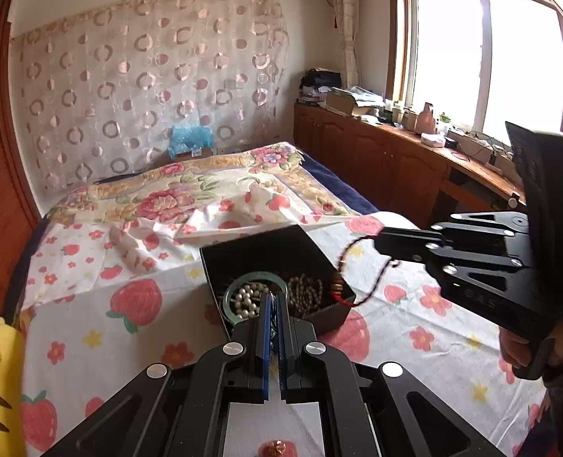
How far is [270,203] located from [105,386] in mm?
706

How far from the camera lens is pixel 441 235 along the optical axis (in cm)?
15.1

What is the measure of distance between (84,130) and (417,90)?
8.661ft

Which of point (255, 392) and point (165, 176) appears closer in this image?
point (255, 392)

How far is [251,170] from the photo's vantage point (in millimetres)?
1260

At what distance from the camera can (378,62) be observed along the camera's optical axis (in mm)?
1556

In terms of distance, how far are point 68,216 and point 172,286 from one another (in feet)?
3.159

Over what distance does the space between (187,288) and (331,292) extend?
176 millimetres

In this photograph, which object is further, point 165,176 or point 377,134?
point 377,134

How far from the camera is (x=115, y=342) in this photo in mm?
210

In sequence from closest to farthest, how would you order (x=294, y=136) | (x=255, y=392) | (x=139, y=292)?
1. (x=255, y=392)
2. (x=139, y=292)
3. (x=294, y=136)

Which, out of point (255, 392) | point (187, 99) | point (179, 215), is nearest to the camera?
point (255, 392)

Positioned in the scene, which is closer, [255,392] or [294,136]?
[255,392]

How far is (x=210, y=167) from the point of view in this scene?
4.096 ft

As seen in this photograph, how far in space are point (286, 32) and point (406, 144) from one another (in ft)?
4.717

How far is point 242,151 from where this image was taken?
6.760 feet

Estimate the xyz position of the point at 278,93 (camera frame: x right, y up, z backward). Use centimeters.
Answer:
(-1.4, 120.9, -194.9)

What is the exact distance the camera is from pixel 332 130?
1.773m

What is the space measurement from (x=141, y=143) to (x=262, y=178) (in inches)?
46.97

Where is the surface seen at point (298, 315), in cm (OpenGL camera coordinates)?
(1.9, -9.3, -25.0)

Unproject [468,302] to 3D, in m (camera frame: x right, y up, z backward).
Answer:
(0.095, -0.036, -0.093)

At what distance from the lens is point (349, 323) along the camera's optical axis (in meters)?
0.259

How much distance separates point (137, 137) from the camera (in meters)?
1.596
